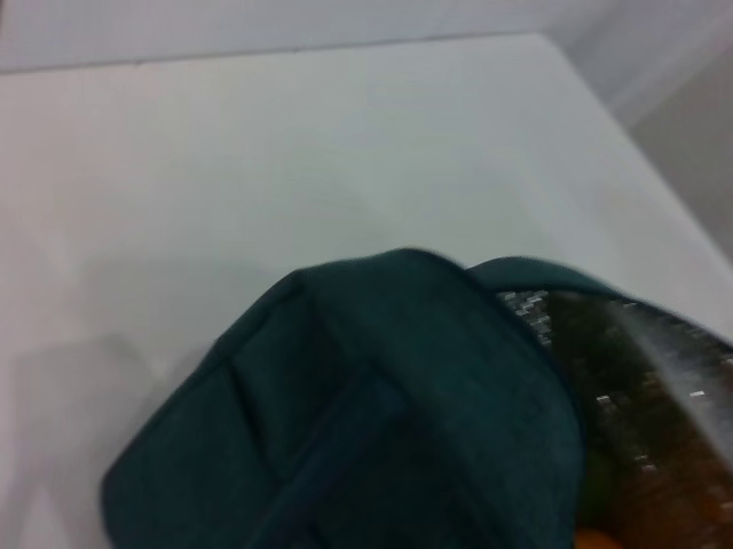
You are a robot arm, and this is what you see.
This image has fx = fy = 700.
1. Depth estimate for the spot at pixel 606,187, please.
approx. 26.8 inches
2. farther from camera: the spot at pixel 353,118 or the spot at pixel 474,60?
the spot at pixel 474,60
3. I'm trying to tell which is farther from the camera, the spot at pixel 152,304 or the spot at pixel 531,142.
the spot at pixel 531,142
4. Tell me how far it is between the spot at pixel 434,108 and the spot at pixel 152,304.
approx. 12.8 inches
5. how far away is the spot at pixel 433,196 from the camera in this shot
approx. 20.9 inches
